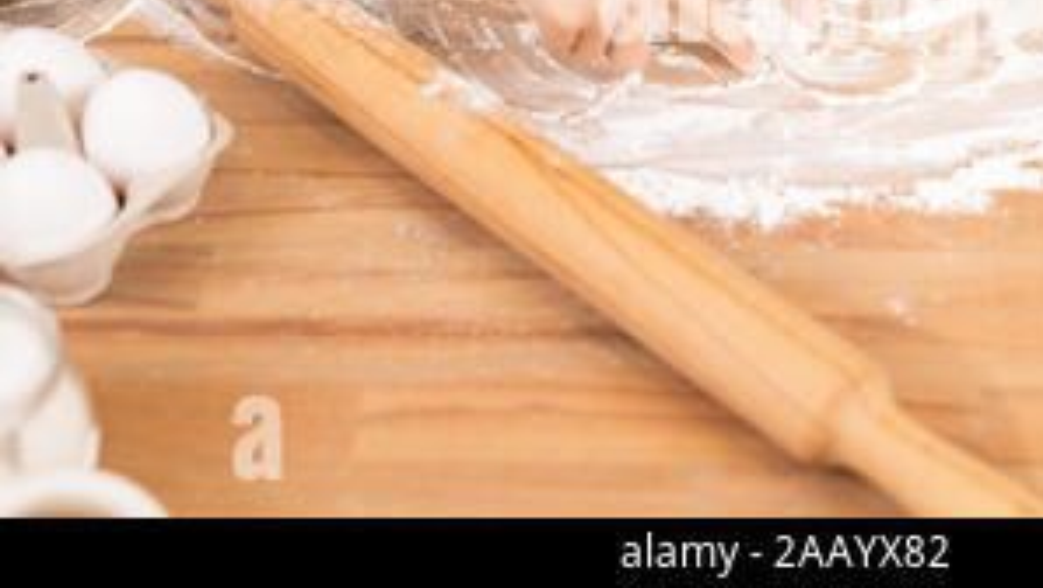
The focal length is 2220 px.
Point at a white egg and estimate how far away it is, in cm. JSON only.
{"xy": [141, 124], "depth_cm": 81.2}
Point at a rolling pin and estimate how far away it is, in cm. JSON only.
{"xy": [586, 232], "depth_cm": 78.7}
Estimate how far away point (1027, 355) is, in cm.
80.1
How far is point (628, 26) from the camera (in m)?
0.887
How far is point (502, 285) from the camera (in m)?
0.828
